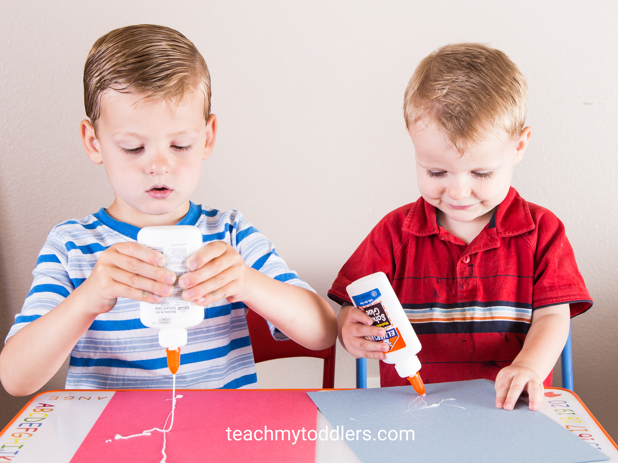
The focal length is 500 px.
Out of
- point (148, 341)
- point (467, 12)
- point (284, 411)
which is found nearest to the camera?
point (284, 411)

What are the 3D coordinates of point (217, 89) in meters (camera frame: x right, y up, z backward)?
(-0.21, 0.33, -1.16)

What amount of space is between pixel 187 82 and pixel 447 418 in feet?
2.01

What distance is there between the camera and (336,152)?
1.19 metres

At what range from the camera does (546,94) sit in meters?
1.15

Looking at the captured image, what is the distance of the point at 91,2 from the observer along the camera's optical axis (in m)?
1.13

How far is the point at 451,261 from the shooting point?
0.92 m

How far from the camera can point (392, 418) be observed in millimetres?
625

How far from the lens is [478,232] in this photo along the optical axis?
0.92 metres

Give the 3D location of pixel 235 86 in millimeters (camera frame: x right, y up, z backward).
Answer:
(-171, 335, -1162)

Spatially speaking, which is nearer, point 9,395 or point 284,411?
point 284,411

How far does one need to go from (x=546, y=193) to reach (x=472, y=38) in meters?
0.41

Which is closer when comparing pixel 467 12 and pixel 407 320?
pixel 407 320

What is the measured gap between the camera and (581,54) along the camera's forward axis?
44.5 inches

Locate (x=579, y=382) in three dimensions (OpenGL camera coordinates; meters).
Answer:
(0.69, -0.39, -1.27)

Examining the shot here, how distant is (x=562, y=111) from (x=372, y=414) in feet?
2.92

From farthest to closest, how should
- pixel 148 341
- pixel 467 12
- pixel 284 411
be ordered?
pixel 467 12, pixel 148 341, pixel 284 411

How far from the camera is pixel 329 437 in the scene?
584 millimetres

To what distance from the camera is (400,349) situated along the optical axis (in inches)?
26.3

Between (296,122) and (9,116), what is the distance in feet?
2.16

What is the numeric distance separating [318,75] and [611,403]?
1.12m

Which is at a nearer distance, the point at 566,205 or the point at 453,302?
the point at 453,302

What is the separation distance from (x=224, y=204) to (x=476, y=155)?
2.14 feet
